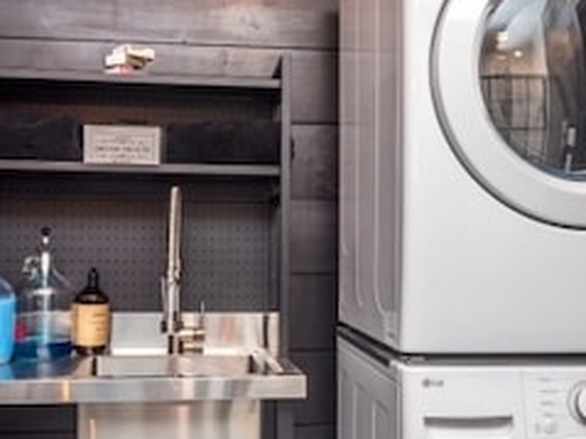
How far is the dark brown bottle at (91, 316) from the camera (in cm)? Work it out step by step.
Edge pixels: (91, 267), (91, 354)
Real size ≈ 20.9 cm
Size in the image = 354 - 267 = 87 px
Focal length ≈ 680 px
Depth = focal length × real size / size in the image = 680 × 20.9 / 87 = 163.4 cm
